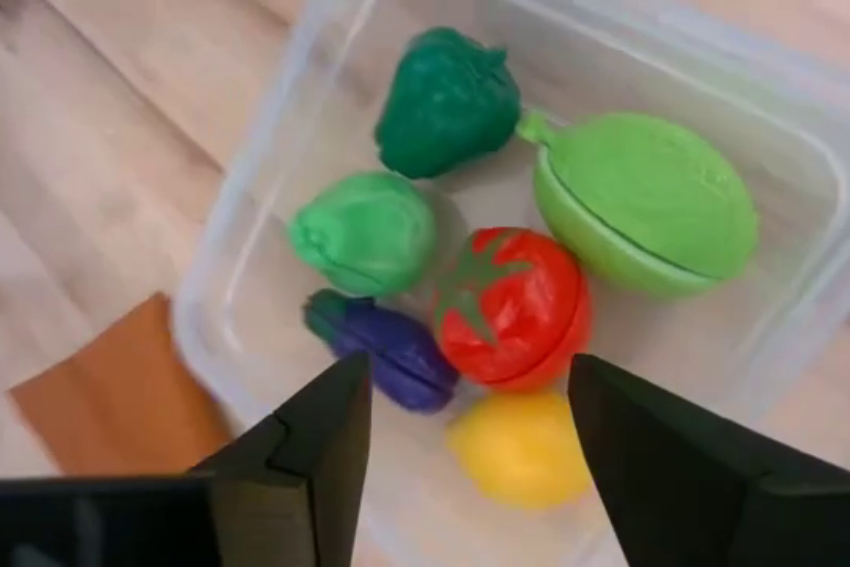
Which way and how far, on each of its three axes, should the hand travel to reach the tupperware? Measure in inches. No need to be exact.
Right 5 in; up 2 in; forward 3 in.
how far should the hand go to the side and up or down to be in front of the dark green pepper
Measure in inches. No need to be exact.
Left 0 in; up 2 in.
Give me the range from the camera to the dark green pepper. Measure in inches. No need to be exact.
About 7 in.
Should the end effector go left or right so it's aligned with the purple toy eggplant?
Left.
